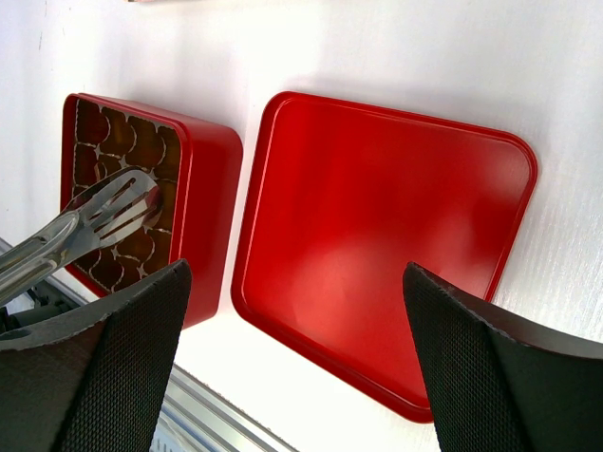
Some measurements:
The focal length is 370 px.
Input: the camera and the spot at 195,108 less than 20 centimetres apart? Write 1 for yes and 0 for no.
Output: 0
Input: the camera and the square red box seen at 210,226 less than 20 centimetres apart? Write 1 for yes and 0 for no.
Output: 0
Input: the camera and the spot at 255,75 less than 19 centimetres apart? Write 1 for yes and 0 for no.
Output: 0
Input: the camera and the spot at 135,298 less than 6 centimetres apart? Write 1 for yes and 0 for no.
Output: 0
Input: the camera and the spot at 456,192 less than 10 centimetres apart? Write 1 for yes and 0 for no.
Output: 0
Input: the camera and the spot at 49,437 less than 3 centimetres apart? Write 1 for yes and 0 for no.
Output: 0
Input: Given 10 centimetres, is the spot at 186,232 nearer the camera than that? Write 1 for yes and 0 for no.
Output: 0
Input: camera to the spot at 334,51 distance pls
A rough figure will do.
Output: roughly 25 centimetres
